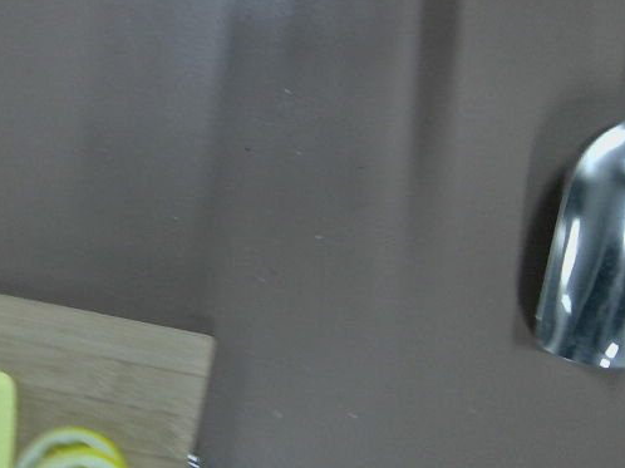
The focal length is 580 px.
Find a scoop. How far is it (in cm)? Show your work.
Pixel: (587, 303)
Edges: (586, 148), (586, 363)
Span in pixels = 363 - 148 = 215 px
Actual span ≈ 12.4 cm
Distance from the camera = focal length * actual span / span in pixels = 580 * 12.4 / 215 = 33.5 cm
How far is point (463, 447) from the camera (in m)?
0.334
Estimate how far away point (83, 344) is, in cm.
31.5
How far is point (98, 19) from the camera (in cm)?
36.1
